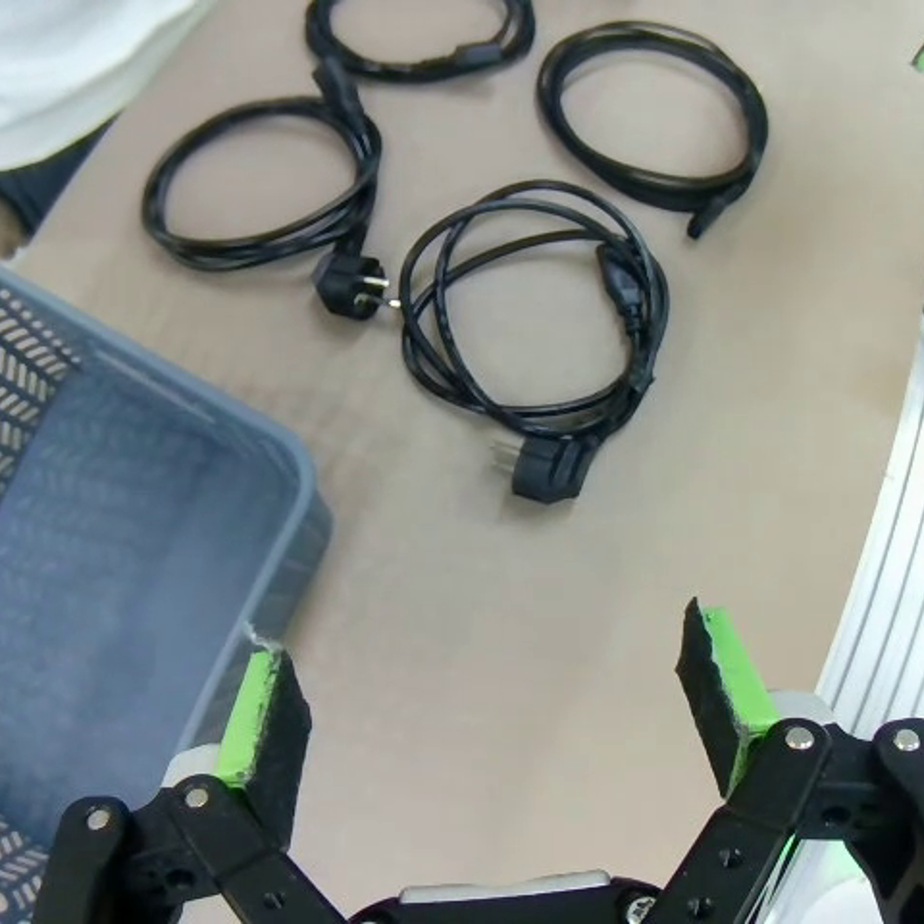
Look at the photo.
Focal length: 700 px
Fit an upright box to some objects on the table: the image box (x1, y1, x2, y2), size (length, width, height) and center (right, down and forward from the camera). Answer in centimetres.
1. coiled black power cable: [398, 181, 670, 504]; [17.9, 17.2, 3.0]; [5.1, -9.1, 39.8] cm
2. coiled black power cable: [141, 62, 389, 320]; [18.4, 16.1, 3.0]; [-13.1, -16.5, 40.7] cm

